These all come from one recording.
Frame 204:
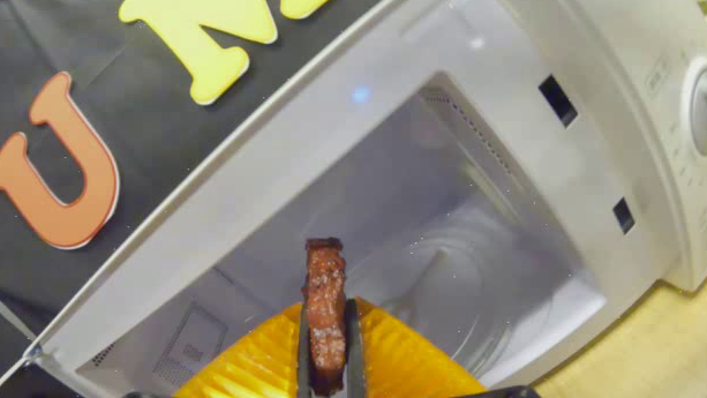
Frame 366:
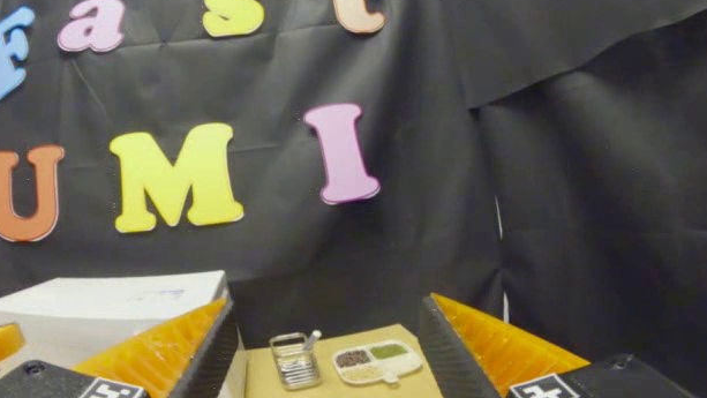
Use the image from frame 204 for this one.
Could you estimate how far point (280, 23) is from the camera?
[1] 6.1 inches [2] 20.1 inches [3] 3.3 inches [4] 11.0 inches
[2]
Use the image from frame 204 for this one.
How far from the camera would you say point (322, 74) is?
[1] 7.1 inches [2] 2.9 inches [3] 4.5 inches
[3]
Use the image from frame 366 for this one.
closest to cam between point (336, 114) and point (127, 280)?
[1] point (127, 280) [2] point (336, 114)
[1]
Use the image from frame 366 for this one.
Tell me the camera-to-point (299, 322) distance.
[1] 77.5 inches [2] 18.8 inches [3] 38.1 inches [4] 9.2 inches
[3]
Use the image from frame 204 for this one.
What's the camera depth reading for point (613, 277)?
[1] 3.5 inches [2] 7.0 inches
[2]
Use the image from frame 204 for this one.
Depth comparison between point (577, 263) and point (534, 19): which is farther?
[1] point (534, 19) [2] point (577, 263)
[2]
